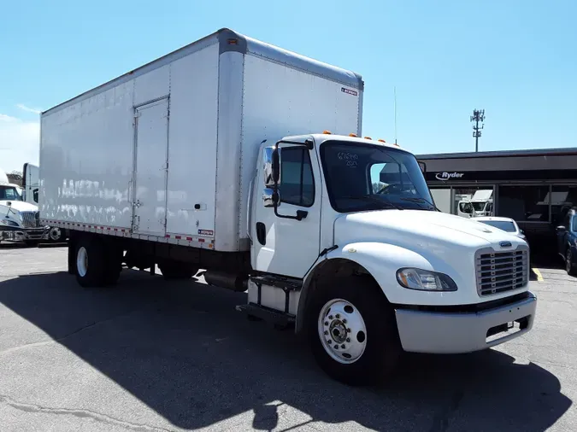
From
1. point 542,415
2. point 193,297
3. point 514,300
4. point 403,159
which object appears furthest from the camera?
point 193,297

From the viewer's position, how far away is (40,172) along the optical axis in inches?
445

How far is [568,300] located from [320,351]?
22.3 feet

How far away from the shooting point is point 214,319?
704 cm

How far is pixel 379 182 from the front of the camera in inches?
206

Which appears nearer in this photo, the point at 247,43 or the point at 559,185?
the point at 247,43

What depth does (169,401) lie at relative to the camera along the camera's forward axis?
13.3ft

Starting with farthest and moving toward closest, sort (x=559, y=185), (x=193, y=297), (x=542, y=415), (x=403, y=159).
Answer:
(x=559, y=185) → (x=193, y=297) → (x=403, y=159) → (x=542, y=415)

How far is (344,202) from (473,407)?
2.20 meters

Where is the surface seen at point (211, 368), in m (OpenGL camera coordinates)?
(-0.80, -1.59, -4.89)

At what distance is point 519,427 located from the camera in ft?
12.0

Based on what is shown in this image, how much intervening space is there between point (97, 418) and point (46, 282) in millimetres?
7323

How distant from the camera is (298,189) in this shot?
5113 millimetres

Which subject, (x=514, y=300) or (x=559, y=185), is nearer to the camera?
(x=514, y=300)

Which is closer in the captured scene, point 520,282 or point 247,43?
point 520,282

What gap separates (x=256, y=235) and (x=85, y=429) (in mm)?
2727

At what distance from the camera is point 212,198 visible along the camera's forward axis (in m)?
5.84

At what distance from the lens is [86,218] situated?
9.08m

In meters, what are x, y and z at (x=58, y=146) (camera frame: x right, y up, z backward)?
(-5.05, 1.53, -10.33)

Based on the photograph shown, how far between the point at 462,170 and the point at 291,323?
16262 mm

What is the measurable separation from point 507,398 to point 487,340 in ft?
2.08

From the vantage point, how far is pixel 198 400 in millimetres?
4082

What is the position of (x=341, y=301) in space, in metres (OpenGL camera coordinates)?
(0.50, -0.82, -4.48)
